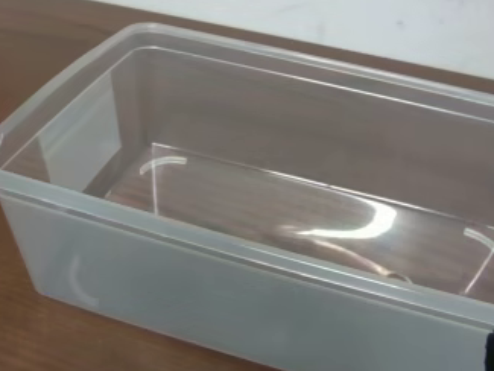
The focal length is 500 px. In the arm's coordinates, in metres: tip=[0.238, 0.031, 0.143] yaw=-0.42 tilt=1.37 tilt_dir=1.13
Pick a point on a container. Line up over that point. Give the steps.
Container: at (321, 213)
Where the gripper would land: below the image
Error right in the image ~ 0.072 m
Error up in the image ~ 0.217 m
Image right, in the arm's axes = (cos(yaw), sin(yaw)) = (cos(-0.42), sin(-0.42)) = (0.913, -0.408)
Image up, in the arm's axes = (-sin(yaw), cos(yaw)) = (0.408, 0.913)
Move = error right * image right + error up * image up = 0.072 * (0.913, -0.408) + 0.217 * (0.408, 0.913) = (0.154, 0.169) m
New position = tip + move = (0.238, 0.031) + (0.154, 0.169) = (0.392, 0.200) m
Distance to move = sqrt(0.154**2 + 0.169**2) = 0.229 m
Lined up before moving (within 0.02 m)? 0.229 >= 0.02, so no
